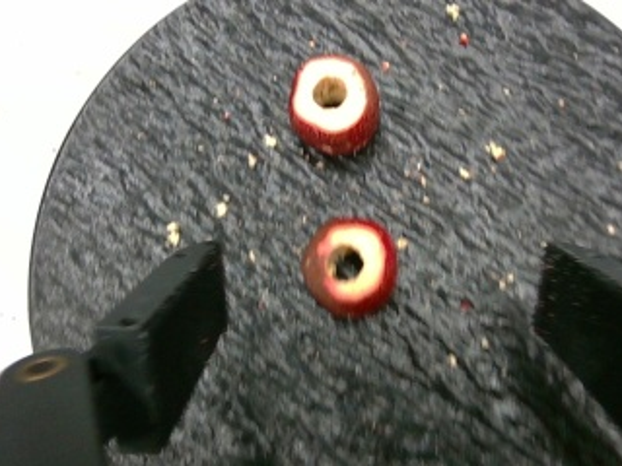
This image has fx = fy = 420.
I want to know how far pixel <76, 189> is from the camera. 149 mm.
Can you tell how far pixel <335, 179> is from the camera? 145 mm.
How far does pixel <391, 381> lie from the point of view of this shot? 126 mm.
